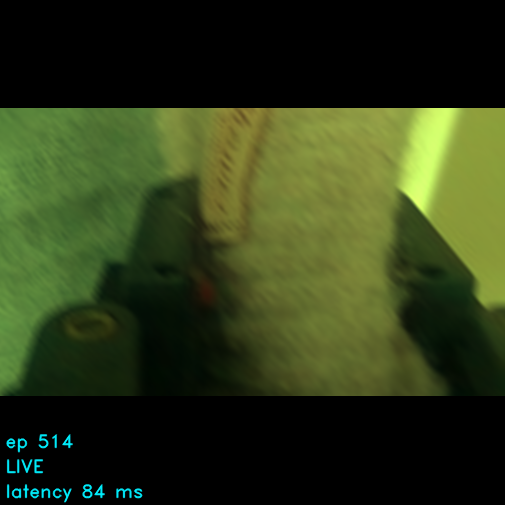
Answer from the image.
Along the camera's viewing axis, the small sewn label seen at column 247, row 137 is 0.091 m out.
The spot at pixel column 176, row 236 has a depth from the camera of 0.084 m.
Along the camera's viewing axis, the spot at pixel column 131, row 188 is 0.112 m out.
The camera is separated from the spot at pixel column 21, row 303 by 0.110 m.
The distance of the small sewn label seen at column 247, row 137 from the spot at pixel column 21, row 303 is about 0.053 m.
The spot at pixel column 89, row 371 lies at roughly 0.062 m from the camera.
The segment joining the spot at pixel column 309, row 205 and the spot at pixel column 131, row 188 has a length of 0.041 m.
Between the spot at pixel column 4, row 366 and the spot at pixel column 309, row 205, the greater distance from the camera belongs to the spot at pixel column 4, row 366.
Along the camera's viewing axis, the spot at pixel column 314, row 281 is 0.082 m out.
